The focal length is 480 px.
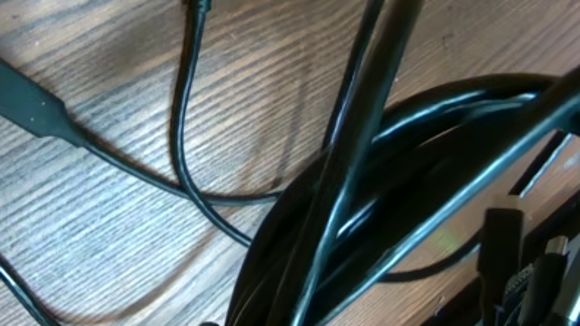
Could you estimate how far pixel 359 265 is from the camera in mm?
85

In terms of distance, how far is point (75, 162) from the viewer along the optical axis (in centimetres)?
16.7

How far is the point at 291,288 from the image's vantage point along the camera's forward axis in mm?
76

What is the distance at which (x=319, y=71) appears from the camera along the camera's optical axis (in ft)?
0.70

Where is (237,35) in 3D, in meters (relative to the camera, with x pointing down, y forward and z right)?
(-0.048, 0.183, -0.020)

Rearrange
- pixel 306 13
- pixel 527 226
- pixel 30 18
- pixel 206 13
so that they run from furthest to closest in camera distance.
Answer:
pixel 527 226, pixel 306 13, pixel 206 13, pixel 30 18

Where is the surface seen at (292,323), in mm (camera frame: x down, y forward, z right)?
(26, 76, 0)

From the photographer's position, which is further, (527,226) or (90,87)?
(527,226)

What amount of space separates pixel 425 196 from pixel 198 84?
116 mm

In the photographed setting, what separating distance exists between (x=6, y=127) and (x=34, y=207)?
1.27 inches

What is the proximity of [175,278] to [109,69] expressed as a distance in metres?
0.10

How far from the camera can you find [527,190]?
38.4 cm

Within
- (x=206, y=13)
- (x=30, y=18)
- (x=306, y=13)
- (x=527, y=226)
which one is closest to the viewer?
(x=30, y=18)

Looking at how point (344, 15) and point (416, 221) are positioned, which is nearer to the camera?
point (416, 221)

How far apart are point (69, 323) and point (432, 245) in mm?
240

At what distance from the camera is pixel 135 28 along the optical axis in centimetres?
16.0

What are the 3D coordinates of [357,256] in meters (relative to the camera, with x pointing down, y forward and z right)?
(0.017, 0.086, 0.012)

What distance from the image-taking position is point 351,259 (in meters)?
0.09

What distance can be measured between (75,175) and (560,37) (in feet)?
0.97

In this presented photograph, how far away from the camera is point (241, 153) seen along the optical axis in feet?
0.68

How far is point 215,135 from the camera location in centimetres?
19.6

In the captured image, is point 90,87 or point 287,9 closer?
point 90,87

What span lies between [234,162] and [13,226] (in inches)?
3.53
